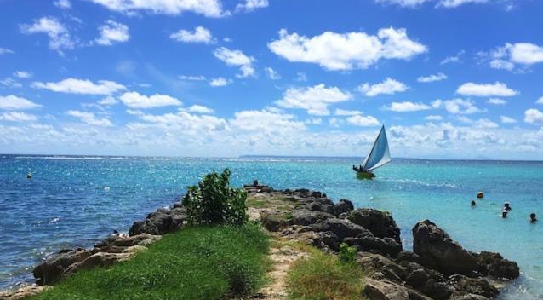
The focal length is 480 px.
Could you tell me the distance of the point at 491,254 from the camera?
2188 centimetres

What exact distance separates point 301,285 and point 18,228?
24.1 meters

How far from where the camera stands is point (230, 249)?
44.0 feet

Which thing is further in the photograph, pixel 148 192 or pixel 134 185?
pixel 134 185

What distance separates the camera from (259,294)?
11.3 metres

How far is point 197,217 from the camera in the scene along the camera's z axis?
1810 cm

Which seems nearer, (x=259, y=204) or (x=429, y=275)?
(x=429, y=275)

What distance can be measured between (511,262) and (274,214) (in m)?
11.4

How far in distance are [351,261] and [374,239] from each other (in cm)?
736

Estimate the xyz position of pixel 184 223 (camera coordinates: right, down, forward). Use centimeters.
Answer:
(-350, 296, 1956)

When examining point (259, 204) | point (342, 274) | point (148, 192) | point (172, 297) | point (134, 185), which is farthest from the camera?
point (134, 185)

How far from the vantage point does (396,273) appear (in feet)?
55.2

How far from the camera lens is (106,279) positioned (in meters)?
10.1

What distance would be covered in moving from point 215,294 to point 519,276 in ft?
52.7

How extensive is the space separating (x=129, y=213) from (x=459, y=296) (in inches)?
1121

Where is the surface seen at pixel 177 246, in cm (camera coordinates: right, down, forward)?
(-265, 272, 1371)

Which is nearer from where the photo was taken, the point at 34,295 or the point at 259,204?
the point at 34,295

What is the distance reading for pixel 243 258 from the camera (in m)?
12.9

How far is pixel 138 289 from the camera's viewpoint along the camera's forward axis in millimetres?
9554

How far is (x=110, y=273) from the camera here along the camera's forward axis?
34.4ft

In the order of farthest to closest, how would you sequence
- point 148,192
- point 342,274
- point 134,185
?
point 134,185 → point 148,192 → point 342,274

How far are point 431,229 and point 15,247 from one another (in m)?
19.9

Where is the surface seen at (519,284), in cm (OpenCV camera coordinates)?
(1016, 550, 1972)
